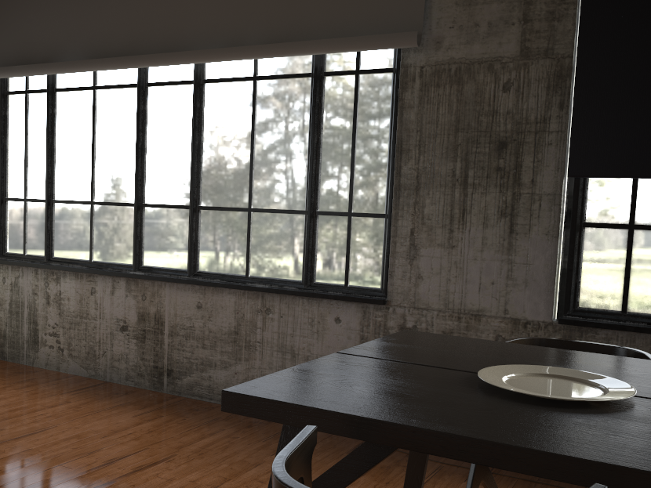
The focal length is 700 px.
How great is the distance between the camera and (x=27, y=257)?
6768mm

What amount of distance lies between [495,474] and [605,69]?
2.59 metres

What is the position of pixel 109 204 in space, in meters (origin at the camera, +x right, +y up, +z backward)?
(-1.95, 0.35, -6.28)

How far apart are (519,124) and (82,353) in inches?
169

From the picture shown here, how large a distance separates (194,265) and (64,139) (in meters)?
1.89

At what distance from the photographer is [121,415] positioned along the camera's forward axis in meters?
5.18

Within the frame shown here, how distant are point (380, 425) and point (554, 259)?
285 cm

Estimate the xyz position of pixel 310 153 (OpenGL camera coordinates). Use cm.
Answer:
(-12, 68, -530)

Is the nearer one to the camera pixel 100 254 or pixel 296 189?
pixel 296 189

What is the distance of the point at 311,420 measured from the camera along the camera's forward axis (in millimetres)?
2014

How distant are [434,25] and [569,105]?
3.51 feet

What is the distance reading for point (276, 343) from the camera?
5.37 meters

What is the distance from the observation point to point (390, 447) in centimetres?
203

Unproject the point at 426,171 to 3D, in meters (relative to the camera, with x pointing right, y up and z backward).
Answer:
(0.69, 0.49, -4.81)

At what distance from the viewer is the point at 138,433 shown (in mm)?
4773

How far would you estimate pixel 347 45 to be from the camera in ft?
16.1

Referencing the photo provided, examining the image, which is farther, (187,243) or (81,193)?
(81,193)

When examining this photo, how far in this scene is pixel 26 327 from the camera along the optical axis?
6.67 meters

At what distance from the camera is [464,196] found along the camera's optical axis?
4.68 metres

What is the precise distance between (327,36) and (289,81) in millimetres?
509

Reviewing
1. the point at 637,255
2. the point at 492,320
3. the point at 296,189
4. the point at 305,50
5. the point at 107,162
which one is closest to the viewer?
the point at 637,255

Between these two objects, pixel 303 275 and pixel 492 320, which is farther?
pixel 303 275

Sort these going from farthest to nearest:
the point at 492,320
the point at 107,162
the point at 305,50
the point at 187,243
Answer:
the point at 107,162, the point at 187,243, the point at 305,50, the point at 492,320
